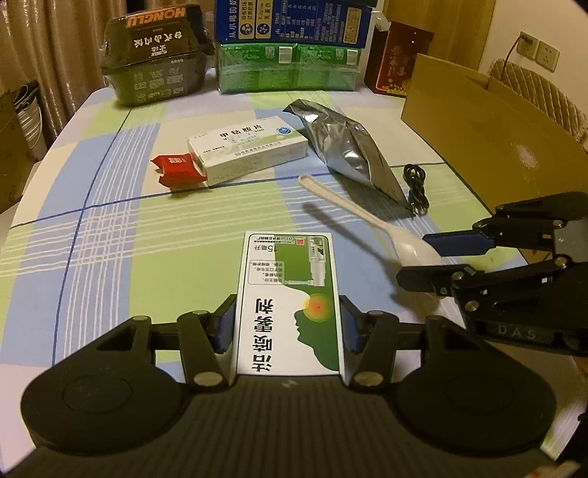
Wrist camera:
Comparing how far the spot at (71,188) and the spot at (409,68) are from the camera, the farther is the spot at (409,68).
The distance between the lens and the spot at (317,445) is 41 mm.
The distance from the camera to the spot at (272,100) exceeds that to the spot at (112,197) by 176 mm.
The spot at (451,95) is at a depth of 298 mm.
Measured from the camera, the spot at (107,170) is 281 mm away.
In the real scene, the spot at (112,197) and the spot at (272,100) are separated by 305 mm, point to point.
